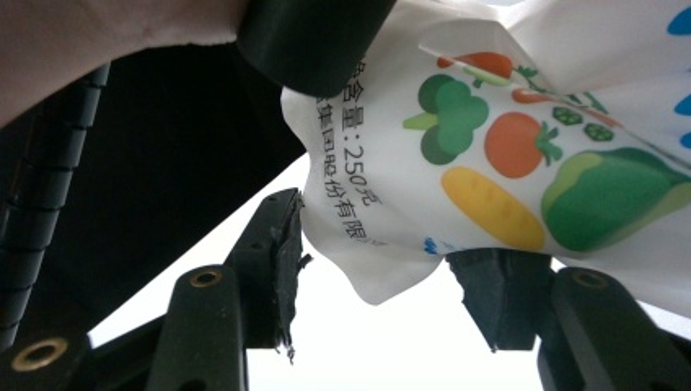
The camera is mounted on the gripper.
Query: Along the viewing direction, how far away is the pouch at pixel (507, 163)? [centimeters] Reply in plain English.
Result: The depth of the pouch at pixel (507, 163) is 7.1 cm.
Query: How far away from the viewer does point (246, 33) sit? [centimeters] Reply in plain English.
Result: The distance from the camera to point (246, 33) is 8.0 cm.
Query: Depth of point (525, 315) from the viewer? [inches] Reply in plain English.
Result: The depth of point (525, 315) is 3.0 in.
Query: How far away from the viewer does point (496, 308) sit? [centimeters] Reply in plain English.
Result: The estimated depth of point (496, 308) from the camera is 7.8 cm.
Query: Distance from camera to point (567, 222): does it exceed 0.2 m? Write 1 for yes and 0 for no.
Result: 0
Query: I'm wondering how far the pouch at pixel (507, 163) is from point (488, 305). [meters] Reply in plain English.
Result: A straight line from point (488, 305) to the pouch at pixel (507, 163) would be 0.034 m long.
